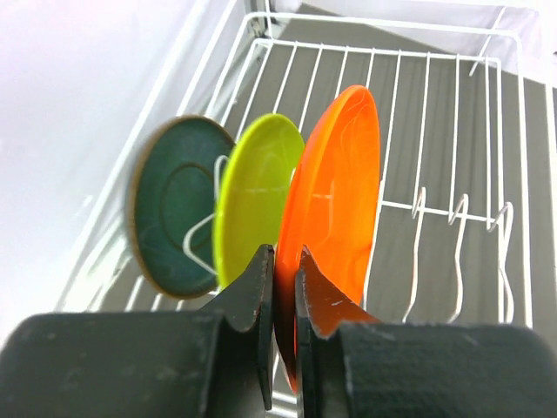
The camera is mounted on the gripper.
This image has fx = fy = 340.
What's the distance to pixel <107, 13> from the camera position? 26.4 centimeters
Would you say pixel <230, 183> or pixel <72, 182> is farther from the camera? pixel <72, 182>
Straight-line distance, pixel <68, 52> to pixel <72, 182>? 11.4 centimeters
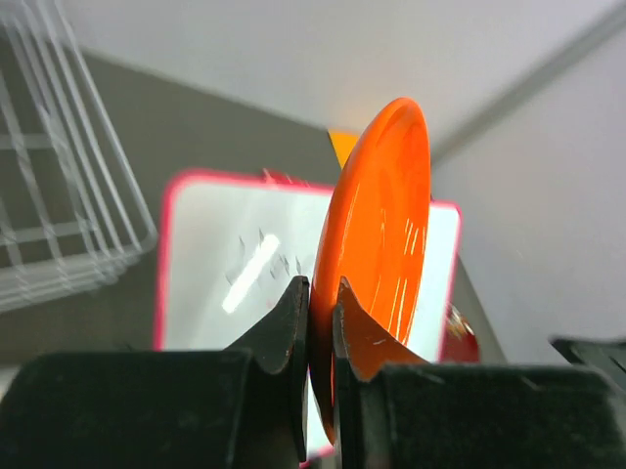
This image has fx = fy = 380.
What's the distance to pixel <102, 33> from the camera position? 52.1 centimeters
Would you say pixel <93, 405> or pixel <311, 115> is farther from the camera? pixel <311, 115>
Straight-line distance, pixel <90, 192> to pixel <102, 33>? 24.7 centimeters
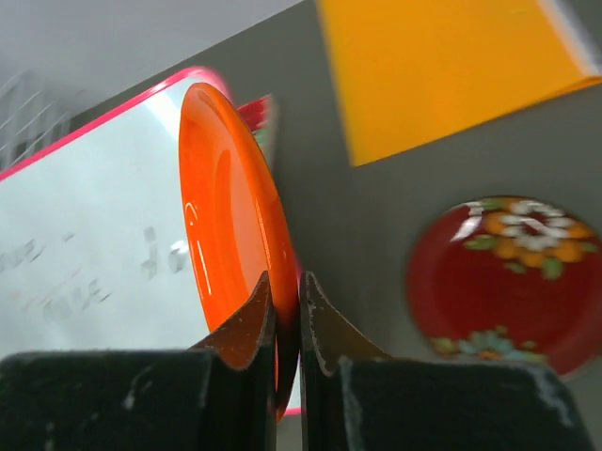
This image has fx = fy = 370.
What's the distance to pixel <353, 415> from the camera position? 3.1 centimeters
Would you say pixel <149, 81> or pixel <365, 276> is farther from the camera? pixel <149, 81>
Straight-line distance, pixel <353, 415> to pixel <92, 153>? 33.9 centimeters
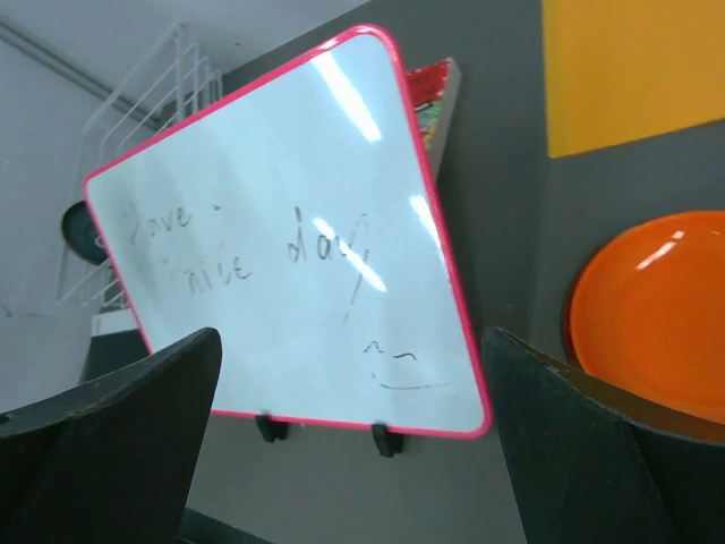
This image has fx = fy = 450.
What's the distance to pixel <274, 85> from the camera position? 31.7 centimeters
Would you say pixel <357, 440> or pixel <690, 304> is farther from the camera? pixel <357, 440>
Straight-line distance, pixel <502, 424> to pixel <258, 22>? 74.6 centimeters
